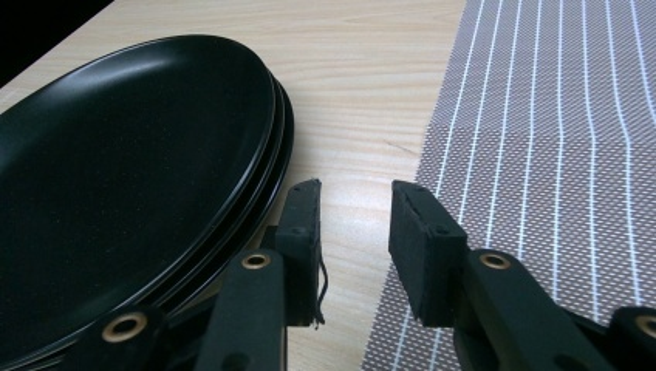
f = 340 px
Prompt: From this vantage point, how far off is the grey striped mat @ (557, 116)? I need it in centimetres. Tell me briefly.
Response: From where the picture was taken, the grey striped mat @ (557, 116) is about 17.6 cm away.

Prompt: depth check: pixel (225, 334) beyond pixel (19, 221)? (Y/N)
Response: N

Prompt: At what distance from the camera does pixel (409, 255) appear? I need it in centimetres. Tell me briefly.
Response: The depth of pixel (409, 255) is 8.5 cm.

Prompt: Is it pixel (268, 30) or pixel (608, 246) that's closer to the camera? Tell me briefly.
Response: Comparing how far pixel (268, 30) and pixel (608, 246) are from the camera, the nearer is pixel (608, 246).

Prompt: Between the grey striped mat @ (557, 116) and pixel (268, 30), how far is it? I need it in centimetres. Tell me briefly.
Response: The estimated distance from the grey striped mat @ (557, 116) to pixel (268, 30) is 24.6 cm.

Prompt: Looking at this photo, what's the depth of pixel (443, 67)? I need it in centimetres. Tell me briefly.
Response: The range from the camera to pixel (443, 67) is 22.2 cm.

